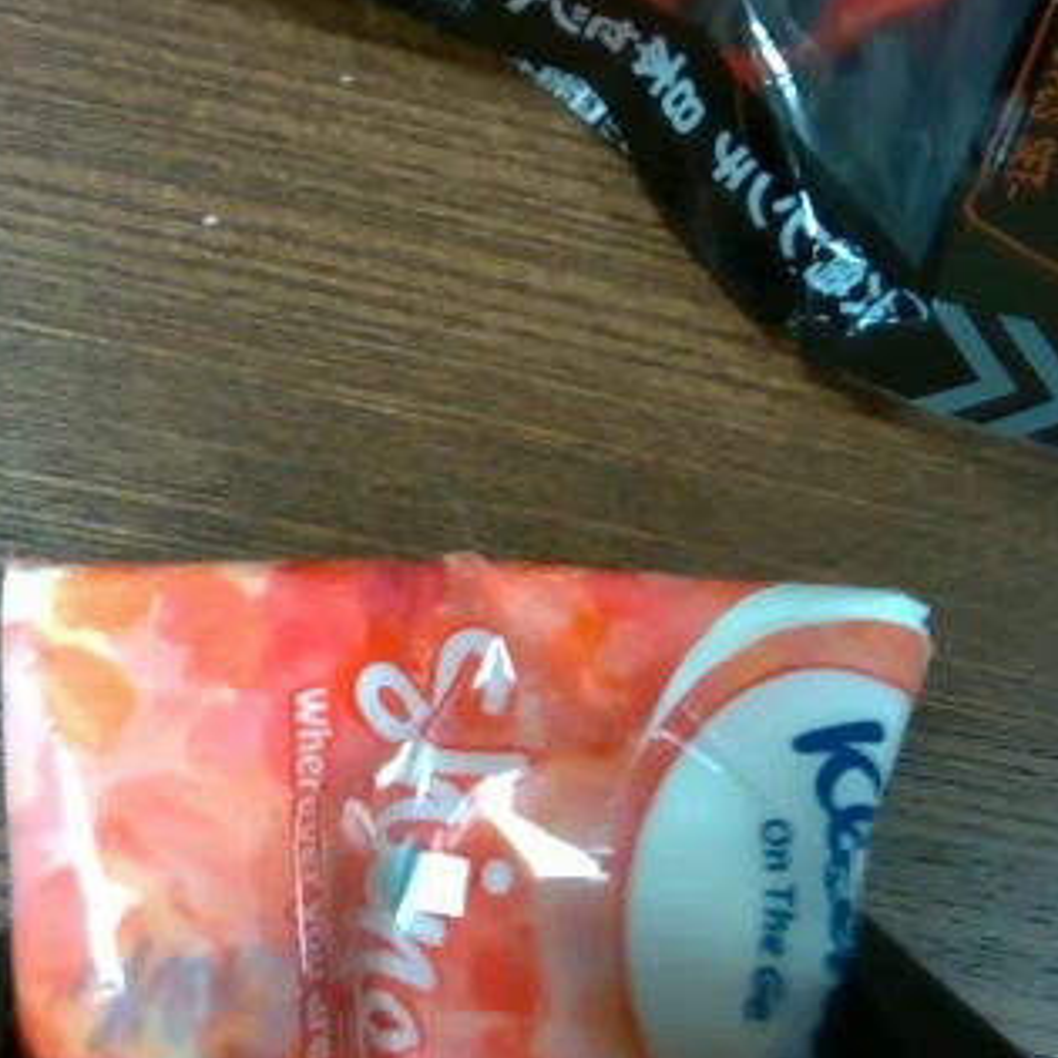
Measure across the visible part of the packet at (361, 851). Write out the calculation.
True size ≈ 5.5 cm
Opposite edges: (11, 851), (864, 851)
Size in the image = 864 - 11 = 853 px
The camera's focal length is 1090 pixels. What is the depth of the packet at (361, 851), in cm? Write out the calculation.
Depth = focal length * true size / size in the image = 1090 * 5.5 / 853 = 7.0 cm
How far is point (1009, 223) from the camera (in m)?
0.113
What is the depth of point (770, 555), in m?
0.117
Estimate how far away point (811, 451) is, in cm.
11.9
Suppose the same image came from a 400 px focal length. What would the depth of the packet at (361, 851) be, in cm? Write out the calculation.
Depth = focal length * true size / size in the image = 400 * 5.5 / 853 = 2.6 cm
